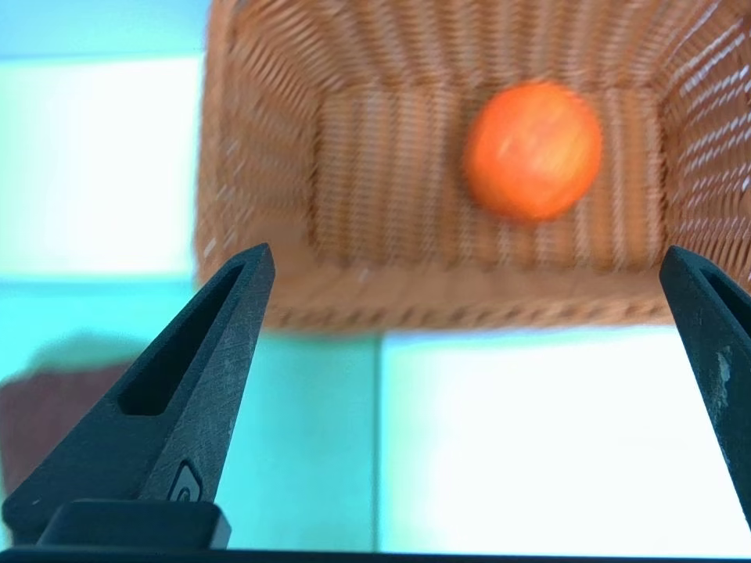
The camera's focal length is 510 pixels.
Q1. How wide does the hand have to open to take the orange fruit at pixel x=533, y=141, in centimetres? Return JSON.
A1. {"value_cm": 7.6}

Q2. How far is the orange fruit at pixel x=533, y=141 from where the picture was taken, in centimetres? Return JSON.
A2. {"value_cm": 27.1}

